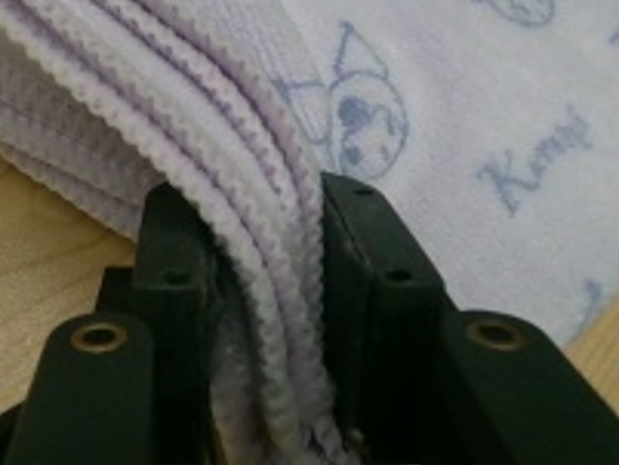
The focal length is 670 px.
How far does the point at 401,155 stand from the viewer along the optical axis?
0.398 feet

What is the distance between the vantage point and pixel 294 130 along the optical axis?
0.093 metres

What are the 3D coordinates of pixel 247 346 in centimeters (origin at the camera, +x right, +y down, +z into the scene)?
(-0.8, 1.5, 9.0)

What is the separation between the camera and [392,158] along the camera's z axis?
120 millimetres

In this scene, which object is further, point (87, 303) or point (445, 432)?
point (87, 303)

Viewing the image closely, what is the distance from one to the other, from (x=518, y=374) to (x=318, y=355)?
0.097ft

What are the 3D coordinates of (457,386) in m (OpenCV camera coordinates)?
(0.014, 0.015, 0.069)

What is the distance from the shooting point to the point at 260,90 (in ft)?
0.300

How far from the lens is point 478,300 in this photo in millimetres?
116

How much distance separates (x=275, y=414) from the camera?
0.285ft

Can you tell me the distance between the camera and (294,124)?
93 mm

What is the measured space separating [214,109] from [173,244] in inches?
0.82

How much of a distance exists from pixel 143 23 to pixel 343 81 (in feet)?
0.146

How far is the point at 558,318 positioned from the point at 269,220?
0.193 ft

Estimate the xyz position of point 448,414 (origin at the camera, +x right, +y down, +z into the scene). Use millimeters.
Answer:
(14, 19, 75)

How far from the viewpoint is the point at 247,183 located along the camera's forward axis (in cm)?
8.7

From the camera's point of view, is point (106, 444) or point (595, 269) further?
point (595, 269)

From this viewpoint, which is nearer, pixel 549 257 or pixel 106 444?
pixel 106 444

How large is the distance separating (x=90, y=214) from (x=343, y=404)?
0.045m

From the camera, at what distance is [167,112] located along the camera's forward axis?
0.275 feet

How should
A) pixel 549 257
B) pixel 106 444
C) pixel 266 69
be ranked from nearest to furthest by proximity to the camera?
pixel 106 444
pixel 266 69
pixel 549 257

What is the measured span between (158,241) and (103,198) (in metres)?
0.020

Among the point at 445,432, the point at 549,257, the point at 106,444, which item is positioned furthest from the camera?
the point at 549,257
